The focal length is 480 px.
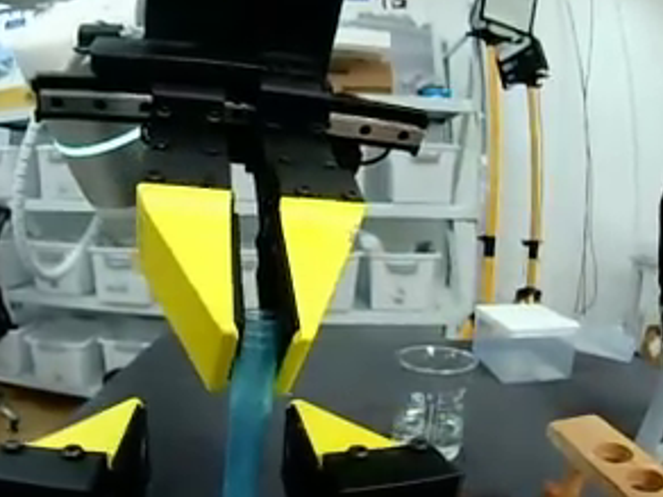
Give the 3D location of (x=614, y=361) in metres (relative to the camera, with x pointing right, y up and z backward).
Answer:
(0.400, -0.153, -0.567)

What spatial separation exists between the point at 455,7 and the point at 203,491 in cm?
258.5

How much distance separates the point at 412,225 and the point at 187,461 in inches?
78.68

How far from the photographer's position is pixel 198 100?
13.3cm

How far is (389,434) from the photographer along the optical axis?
402 millimetres

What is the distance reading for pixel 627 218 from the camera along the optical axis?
7.926 feet

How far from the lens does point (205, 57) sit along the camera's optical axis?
0.456 feet

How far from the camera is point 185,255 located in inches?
3.36

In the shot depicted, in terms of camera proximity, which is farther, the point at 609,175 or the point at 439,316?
the point at 609,175

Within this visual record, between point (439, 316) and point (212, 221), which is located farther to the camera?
point (439, 316)

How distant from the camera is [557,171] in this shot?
2360 mm

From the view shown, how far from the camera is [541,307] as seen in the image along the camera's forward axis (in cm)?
61.0

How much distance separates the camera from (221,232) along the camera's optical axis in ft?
0.302

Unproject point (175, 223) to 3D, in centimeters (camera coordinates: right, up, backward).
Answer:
(-3.0, 0.5, -9.1)

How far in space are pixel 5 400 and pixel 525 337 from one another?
221.0 cm

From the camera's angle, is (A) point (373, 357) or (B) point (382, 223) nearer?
(A) point (373, 357)

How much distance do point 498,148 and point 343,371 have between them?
140.7 centimetres
